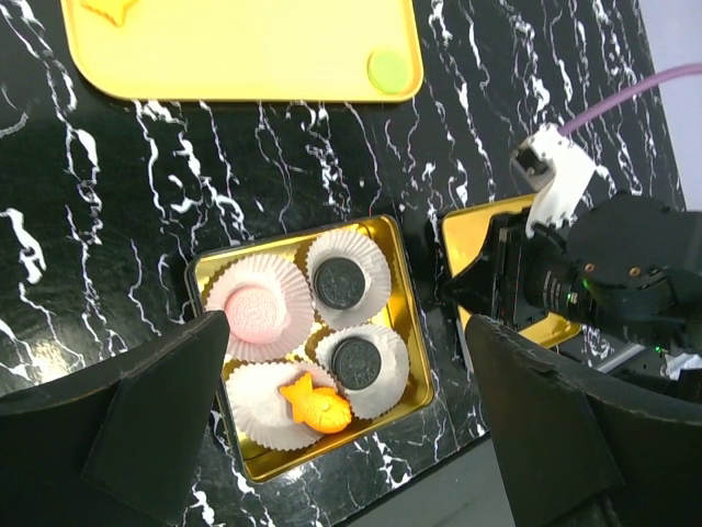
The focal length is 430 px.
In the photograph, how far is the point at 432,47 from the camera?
1.507ft

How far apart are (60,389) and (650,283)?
0.848 ft

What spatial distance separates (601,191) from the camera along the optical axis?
569 millimetres

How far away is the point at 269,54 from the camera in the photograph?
37.7 cm

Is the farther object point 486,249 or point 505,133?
point 505,133

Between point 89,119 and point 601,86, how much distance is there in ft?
2.021

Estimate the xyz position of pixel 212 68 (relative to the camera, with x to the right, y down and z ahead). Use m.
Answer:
(-0.117, -0.166, 0.355)

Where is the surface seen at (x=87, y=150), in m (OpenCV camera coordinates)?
(-0.197, -0.087, 0.315)

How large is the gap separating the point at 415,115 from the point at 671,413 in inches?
16.49

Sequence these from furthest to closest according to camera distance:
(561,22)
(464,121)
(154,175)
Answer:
(561,22) → (464,121) → (154,175)

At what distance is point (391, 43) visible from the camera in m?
0.434

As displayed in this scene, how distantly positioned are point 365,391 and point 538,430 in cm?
30.3

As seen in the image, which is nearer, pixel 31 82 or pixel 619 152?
pixel 31 82

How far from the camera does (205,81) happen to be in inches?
13.85

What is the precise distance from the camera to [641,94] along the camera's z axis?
2.039 ft

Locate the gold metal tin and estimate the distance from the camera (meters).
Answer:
(400, 313), 0.390 meters

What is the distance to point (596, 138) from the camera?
0.571 meters

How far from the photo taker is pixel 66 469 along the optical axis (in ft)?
0.216
